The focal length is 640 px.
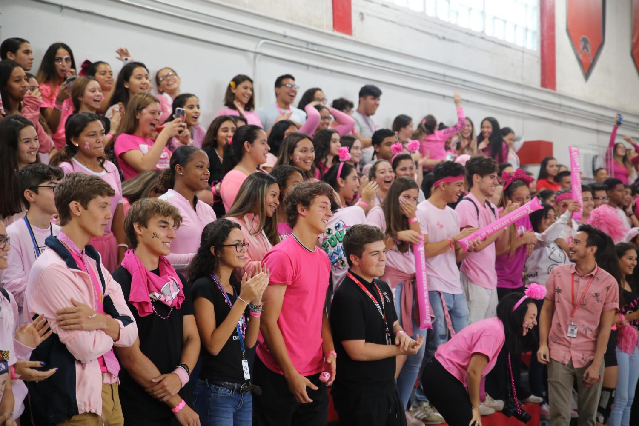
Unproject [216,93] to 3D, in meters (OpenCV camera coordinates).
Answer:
(-1.22, -1.41, 7.61)

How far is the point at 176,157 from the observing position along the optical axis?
12.8ft

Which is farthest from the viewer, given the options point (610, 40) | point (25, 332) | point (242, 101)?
point (610, 40)

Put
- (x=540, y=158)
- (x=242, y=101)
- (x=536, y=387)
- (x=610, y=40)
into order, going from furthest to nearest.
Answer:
(x=610, y=40) → (x=540, y=158) → (x=242, y=101) → (x=536, y=387)

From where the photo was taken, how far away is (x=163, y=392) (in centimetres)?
284

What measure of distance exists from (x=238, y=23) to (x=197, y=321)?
216 inches

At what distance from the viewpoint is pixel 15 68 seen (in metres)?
4.60

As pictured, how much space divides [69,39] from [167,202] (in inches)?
154

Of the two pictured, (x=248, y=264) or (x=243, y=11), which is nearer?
(x=248, y=264)

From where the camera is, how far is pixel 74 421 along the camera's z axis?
2523 mm

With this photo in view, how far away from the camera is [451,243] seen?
16.0ft

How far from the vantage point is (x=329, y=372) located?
353 cm

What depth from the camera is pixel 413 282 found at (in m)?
4.74

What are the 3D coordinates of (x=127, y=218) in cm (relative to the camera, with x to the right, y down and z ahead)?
(-91, 2, 304)

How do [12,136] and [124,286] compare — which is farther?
[12,136]

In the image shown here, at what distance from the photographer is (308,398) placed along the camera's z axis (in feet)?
11.0

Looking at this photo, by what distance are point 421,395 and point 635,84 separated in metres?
13.5

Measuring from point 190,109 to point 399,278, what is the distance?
8.16ft

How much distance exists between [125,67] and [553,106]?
1025 cm

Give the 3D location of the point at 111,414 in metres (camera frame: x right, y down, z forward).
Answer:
(-0.86, 0.84, 2.67)

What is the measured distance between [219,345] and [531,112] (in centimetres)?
1132

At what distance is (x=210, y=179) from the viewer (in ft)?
16.6

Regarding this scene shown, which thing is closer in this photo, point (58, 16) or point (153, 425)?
point (153, 425)
